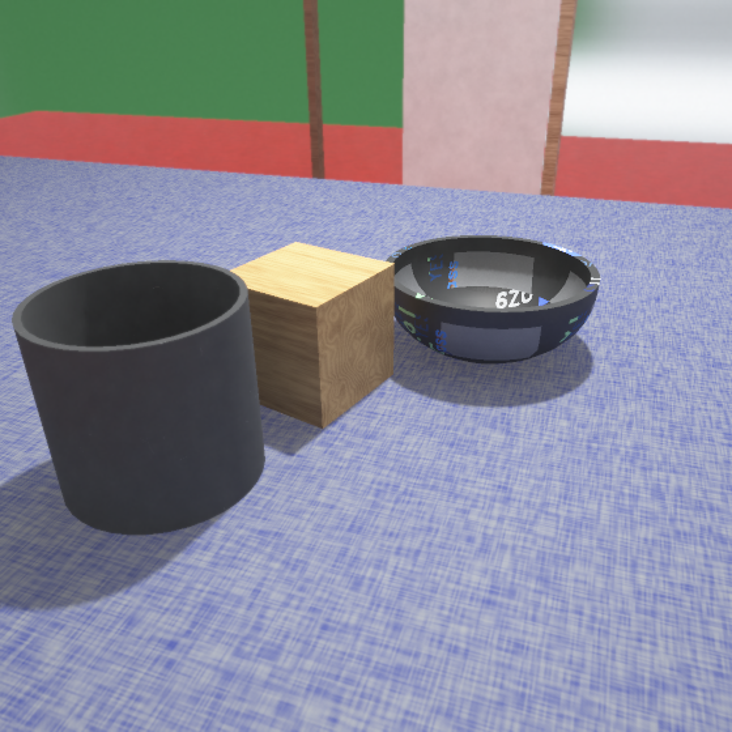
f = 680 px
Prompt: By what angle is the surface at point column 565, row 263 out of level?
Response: 87°.

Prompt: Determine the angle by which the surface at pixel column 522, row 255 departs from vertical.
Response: 6°.

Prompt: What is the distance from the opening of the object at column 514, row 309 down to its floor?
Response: 41 mm.

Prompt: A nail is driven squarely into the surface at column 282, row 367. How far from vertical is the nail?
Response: 90°.

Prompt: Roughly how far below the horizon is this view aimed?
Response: 29°.

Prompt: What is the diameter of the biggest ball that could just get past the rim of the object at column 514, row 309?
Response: 109 mm.

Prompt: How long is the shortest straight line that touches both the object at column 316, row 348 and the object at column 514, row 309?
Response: 7 mm.

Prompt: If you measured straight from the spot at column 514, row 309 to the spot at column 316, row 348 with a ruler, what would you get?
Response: 100 mm.

